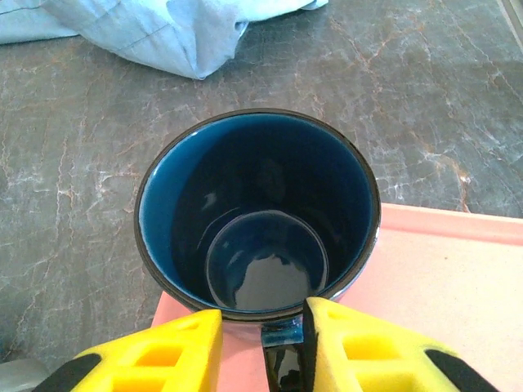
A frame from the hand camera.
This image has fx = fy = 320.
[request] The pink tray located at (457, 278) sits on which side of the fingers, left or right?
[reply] right
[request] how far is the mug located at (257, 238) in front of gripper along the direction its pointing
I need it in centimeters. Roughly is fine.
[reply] 9
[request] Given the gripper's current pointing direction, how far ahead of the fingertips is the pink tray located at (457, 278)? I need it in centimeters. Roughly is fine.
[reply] 7
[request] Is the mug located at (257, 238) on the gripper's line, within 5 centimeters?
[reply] yes
